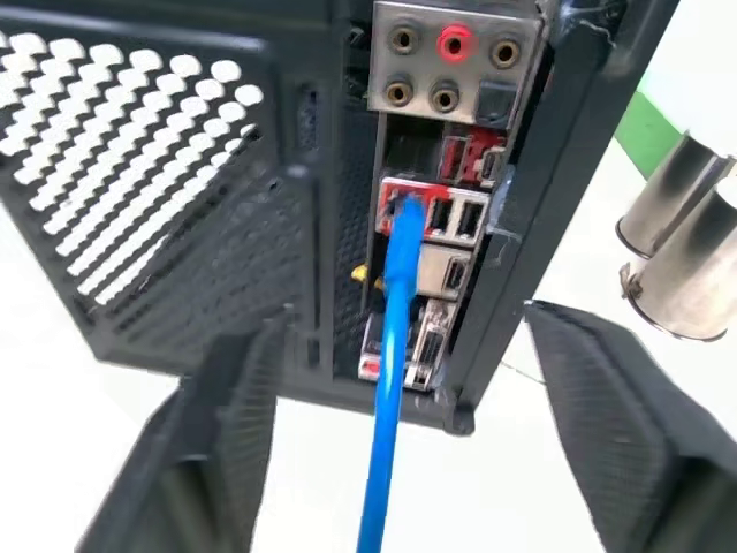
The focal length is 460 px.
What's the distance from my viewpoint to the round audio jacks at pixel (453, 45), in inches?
Somewhere near 4.3in.

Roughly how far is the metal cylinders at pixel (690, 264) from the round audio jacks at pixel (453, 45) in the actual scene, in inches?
Around 9.5in.

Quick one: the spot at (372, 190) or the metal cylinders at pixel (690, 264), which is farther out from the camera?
The metal cylinders at pixel (690, 264) is the farther one.

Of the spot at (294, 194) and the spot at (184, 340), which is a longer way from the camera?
Looks like the spot at (184, 340).

